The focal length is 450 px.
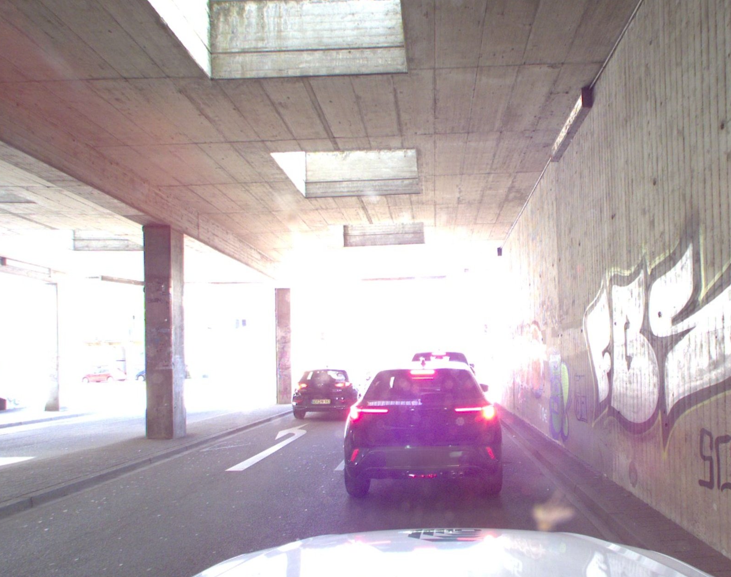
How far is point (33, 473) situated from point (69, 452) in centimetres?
169

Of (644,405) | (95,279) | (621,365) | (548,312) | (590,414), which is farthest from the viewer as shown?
(95,279)

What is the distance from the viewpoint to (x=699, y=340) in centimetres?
308

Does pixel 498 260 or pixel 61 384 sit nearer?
pixel 498 260

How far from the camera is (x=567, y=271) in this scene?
6.53m

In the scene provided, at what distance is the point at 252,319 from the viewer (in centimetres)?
5062

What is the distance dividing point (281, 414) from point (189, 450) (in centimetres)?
511

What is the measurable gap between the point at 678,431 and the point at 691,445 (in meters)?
0.20

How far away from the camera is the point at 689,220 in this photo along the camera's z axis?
3.33 metres

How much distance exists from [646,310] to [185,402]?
336 inches

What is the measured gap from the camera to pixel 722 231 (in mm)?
2903

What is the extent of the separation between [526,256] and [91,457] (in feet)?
28.6

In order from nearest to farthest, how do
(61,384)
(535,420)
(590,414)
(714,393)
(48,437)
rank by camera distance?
(714,393)
(590,414)
(535,420)
(48,437)
(61,384)

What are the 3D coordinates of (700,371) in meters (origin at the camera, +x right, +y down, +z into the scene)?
(2.60, 0.61, 3.04)

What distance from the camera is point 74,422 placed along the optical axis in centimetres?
1435

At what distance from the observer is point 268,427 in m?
10.7

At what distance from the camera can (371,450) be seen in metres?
4.54

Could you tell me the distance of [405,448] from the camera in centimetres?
446

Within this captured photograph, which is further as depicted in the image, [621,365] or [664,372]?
[621,365]

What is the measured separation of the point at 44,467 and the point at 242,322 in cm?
4889

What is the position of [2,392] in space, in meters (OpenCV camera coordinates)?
(-12.29, 3.76, 17.46)

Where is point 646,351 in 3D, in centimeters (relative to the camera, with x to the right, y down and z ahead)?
(275, 58, 395)

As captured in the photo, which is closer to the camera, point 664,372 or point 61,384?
point 664,372
